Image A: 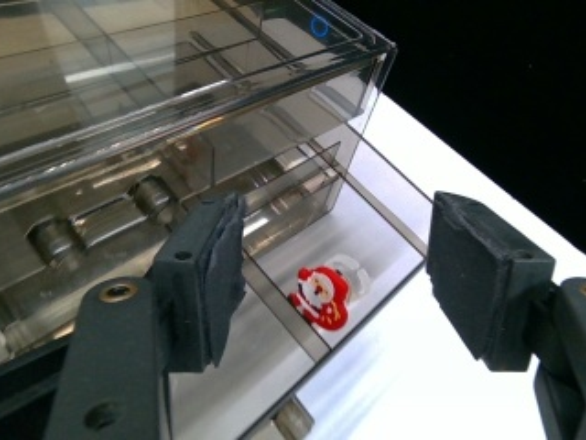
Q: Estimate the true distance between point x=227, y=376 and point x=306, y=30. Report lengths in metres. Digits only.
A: 0.15
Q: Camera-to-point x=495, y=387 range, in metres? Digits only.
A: 0.19
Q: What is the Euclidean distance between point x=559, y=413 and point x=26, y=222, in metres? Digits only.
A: 0.11
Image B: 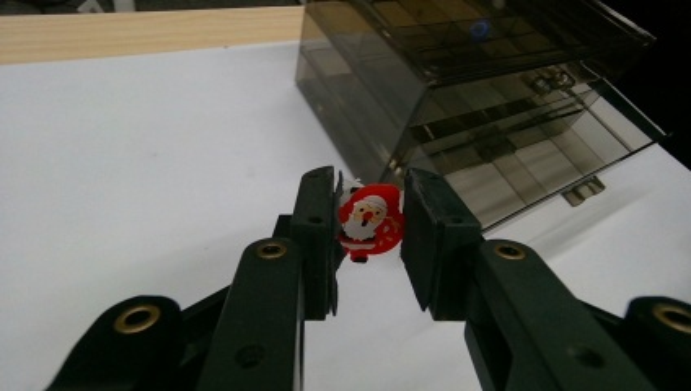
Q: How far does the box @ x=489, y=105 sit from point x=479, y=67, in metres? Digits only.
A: 0.04
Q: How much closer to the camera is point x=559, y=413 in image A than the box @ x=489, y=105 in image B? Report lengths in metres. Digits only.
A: 0.16
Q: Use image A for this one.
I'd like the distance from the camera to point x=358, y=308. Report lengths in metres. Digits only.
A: 0.20
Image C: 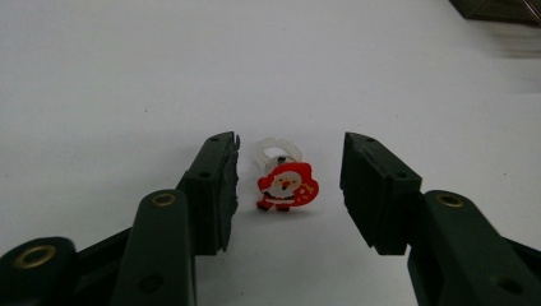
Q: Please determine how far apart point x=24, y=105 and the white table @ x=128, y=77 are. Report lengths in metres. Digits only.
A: 0.04
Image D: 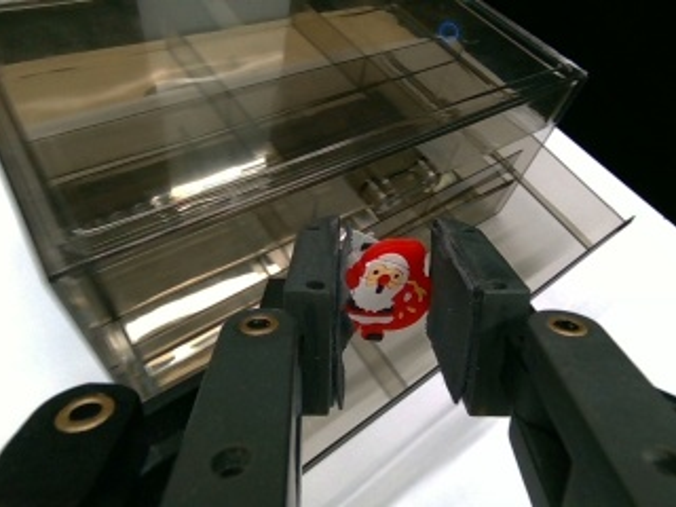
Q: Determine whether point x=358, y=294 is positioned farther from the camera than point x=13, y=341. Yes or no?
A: no
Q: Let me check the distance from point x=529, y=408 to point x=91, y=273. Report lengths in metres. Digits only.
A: 0.11
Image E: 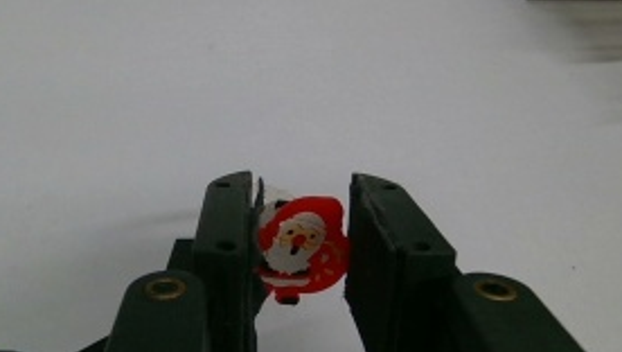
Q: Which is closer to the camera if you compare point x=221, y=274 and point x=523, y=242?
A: point x=221, y=274
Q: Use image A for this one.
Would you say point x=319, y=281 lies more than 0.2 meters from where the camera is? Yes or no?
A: no
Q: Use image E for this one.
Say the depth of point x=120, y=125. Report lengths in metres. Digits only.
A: 0.16
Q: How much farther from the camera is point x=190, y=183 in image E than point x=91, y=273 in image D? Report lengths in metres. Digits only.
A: 0.04
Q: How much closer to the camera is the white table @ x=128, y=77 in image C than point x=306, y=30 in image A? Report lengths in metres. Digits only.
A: 0.03
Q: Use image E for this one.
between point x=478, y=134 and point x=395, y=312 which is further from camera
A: point x=478, y=134
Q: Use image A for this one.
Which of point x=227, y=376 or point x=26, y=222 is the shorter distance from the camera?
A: point x=26, y=222
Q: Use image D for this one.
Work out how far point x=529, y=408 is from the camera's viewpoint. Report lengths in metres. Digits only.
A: 0.07
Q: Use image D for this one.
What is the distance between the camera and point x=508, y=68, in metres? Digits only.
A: 0.22
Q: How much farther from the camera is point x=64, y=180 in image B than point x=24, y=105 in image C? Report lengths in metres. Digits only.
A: 0.10
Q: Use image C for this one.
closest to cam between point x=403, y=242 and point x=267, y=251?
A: point x=403, y=242
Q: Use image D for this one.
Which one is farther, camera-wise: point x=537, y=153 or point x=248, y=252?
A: point x=537, y=153
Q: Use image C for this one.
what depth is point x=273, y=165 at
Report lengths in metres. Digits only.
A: 0.11
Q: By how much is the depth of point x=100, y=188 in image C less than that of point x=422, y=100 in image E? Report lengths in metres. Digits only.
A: 0.11
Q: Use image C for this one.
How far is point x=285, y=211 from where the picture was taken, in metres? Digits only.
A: 0.12
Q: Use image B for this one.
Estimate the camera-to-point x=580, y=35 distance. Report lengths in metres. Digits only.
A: 0.28
